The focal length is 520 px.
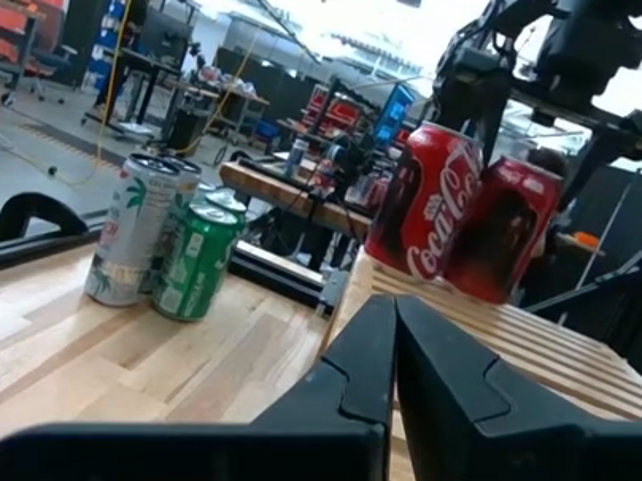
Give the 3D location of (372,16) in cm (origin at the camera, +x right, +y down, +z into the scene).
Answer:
(53.4, -229.5, 519.1)

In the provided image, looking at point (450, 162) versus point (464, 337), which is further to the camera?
point (450, 162)

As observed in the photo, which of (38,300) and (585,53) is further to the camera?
(38,300)

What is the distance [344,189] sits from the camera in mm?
2063

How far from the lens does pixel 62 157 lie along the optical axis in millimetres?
4582

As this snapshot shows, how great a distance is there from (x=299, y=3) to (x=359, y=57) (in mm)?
834

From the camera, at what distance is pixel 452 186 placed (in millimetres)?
418

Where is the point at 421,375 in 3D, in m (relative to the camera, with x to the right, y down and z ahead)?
(0.016, 0.021, 0.080)

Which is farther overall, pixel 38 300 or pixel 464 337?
pixel 38 300

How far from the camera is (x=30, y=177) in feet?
12.402

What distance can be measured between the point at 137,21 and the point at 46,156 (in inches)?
67.06

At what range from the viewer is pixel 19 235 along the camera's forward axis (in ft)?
2.163

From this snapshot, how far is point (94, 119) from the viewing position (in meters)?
5.935

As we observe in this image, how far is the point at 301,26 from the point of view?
5.341 meters

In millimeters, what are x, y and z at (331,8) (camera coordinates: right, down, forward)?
(112, -2391, 5243)

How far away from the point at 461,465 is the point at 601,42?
40.8 centimetres

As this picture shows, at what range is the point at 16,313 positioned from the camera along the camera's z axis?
0.490 metres

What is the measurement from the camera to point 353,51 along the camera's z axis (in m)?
5.319

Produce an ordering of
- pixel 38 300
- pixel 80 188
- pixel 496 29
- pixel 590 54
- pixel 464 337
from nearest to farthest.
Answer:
pixel 464 337
pixel 590 54
pixel 38 300
pixel 496 29
pixel 80 188

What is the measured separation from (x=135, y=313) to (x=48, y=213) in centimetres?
19.7

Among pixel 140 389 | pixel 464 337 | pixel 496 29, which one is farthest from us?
pixel 496 29

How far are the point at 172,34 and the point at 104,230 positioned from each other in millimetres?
5315

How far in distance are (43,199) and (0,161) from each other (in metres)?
3.813
